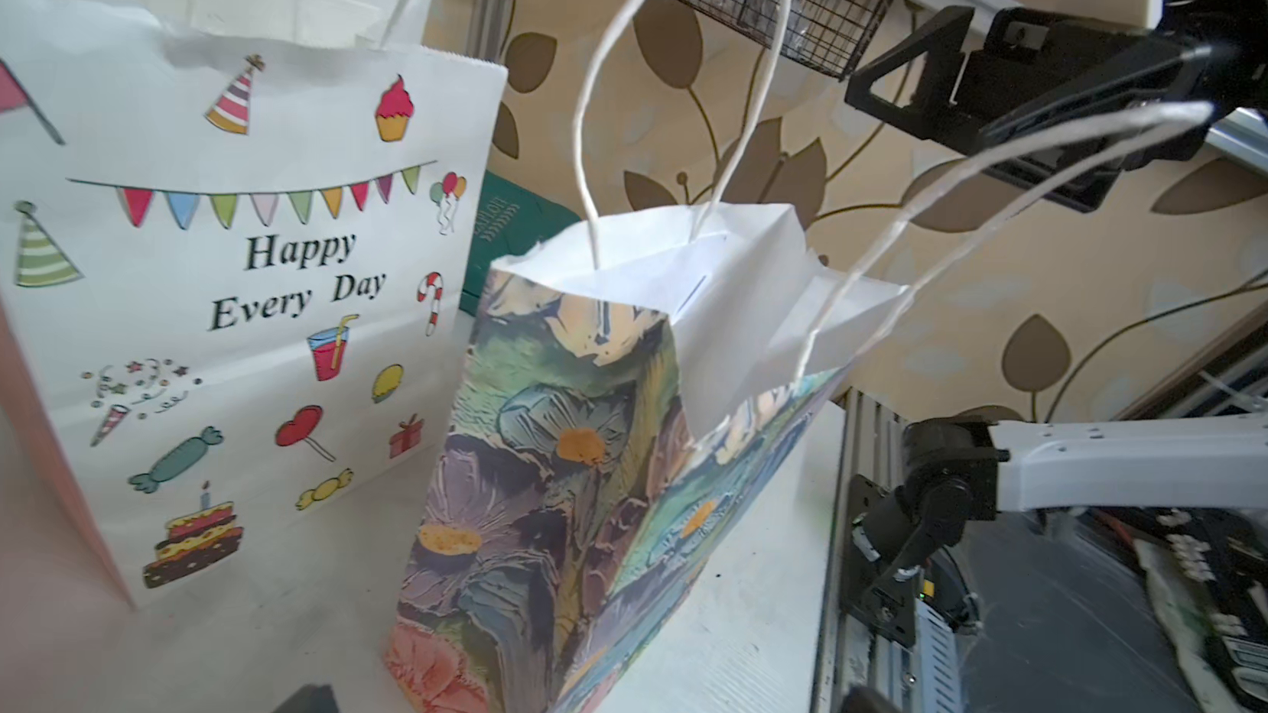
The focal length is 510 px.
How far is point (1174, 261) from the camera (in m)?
0.569
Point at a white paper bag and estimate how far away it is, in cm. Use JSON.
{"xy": [211, 225], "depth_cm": 20.0}
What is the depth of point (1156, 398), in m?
0.620
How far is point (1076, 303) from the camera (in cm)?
62.2
